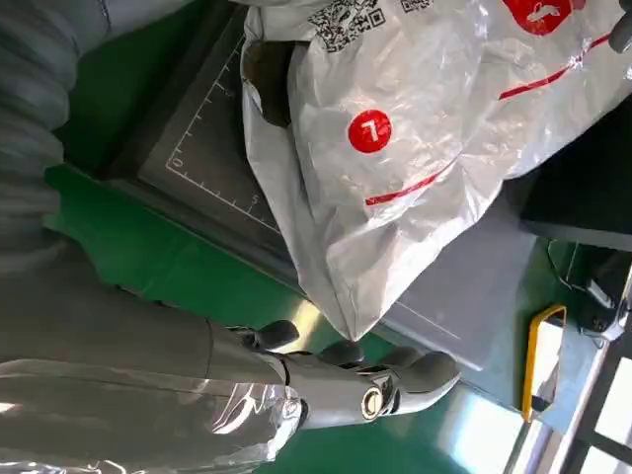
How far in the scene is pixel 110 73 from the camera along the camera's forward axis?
20.7cm

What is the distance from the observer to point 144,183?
0.639 feet

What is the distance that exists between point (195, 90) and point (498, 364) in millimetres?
424

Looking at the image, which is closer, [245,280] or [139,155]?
[139,155]

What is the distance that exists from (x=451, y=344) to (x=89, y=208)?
0.277m

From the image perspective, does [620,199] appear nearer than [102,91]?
No

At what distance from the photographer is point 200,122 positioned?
0.666 feet

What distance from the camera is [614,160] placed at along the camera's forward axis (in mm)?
332

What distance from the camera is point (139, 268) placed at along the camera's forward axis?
0.811 ft

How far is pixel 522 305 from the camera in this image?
18.49 inches

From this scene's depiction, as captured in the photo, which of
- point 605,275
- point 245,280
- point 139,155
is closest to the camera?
point 139,155

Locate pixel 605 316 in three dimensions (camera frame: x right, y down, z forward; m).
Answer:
(0.352, 0.097, 0.490)

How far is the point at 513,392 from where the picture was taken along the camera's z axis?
0.490 m

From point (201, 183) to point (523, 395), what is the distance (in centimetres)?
48.0

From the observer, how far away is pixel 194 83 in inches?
7.83

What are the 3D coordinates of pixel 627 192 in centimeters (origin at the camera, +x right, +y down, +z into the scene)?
(24.3, -3.5, 31.4)

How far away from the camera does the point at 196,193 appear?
0.207 meters

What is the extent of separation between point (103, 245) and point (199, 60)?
0.360 feet

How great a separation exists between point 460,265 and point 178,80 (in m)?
0.243

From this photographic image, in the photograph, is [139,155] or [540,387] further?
[540,387]

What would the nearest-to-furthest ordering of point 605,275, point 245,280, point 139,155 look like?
point 139,155 < point 245,280 < point 605,275

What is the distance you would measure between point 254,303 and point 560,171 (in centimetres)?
28.8

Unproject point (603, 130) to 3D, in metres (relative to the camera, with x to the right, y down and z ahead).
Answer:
(0.249, -0.092, 0.350)
